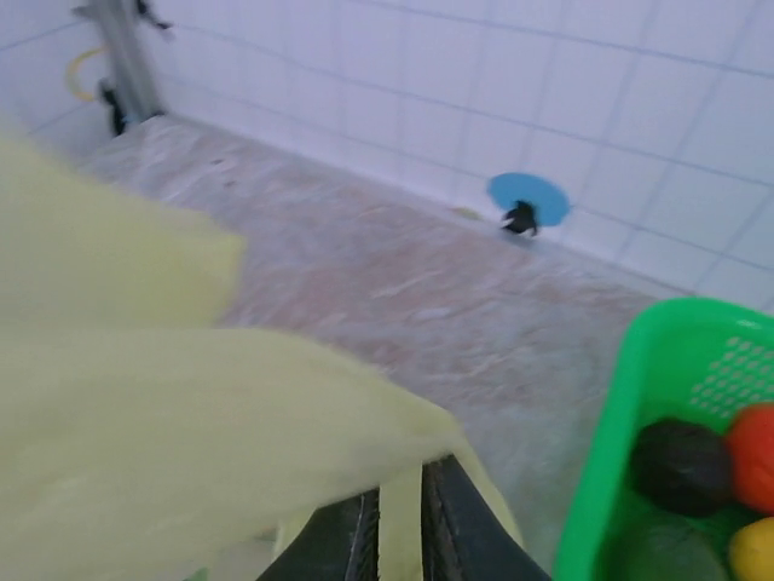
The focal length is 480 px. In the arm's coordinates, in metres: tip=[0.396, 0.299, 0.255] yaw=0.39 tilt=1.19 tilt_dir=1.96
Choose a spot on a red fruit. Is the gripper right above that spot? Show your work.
Red fruit: pixel (751, 436)
Where the gripper would land: below the picture
Gap right in the picture: about 0.223 m
Gap up in the picture: about 0.094 m
Picture right, in the arm's axes = (cos(yaw), sin(yaw)) = (cos(0.39), sin(0.39)) = (0.925, 0.380)
Picture up, in the arm's axes = (-sin(yaw), cos(yaw)) = (-0.380, 0.925)
Move = gap right * picture right + gap up * picture up = 0.223 * (0.925, 0.380) + 0.094 * (-0.380, 0.925) = (0.171, 0.172) m
Target = tip + move = (0.396, 0.299) + (0.171, 0.172) = (0.567, 0.471) m
Length of the move = sqrt(0.171^2 + 0.172^2) = 0.243 m
Lined up (within 0.02 m)? 0.243 >= 0.02, so no
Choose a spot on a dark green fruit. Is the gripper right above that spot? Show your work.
Dark green fruit: pixel (681, 460)
Where the gripper would land: below the picture
Gap right in the picture: about 0.176 m
Gap up in the picture: about 0.081 m
Picture right, in the arm's axes = (cos(yaw), sin(yaw)) = (cos(0.39), sin(0.39)) = (0.925, 0.380)
Picture up, in the arm's axes = (-sin(yaw), cos(yaw)) = (-0.380, 0.925)
Move = gap right * picture right + gap up * picture up = 0.176 * (0.925, 0.380) + 0.081 * (-0.380, 0.925) = (0.132, 0.142) m
Target = tip + move = (0.396, 0.299) + (0.132, 0.142) = (0.528, 0.441) m
Length of the move = sqrt(0.132^2 + 0.142^2) = 0.194 m
Lined up (within 0.02 m)? 0.194 >= 0.02, so no
